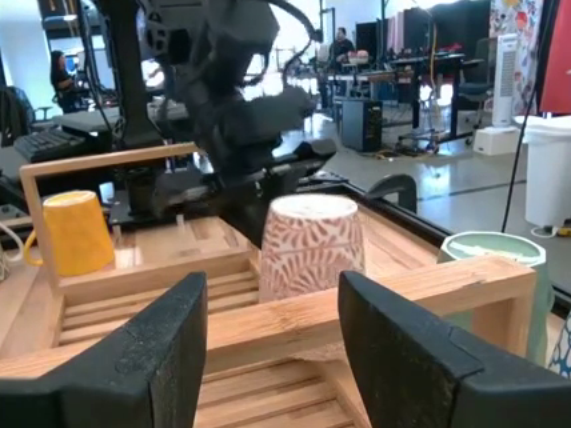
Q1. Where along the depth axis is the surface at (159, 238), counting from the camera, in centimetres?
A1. 66.8 centimetres

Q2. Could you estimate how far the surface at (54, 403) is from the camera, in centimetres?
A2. 3.4 centimetres

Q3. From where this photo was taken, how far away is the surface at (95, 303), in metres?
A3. 0.480 metres

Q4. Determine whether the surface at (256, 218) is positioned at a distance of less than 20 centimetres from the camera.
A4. nope

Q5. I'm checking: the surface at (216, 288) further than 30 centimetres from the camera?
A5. yep

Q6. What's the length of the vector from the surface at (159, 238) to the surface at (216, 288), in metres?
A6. 0.208 metres

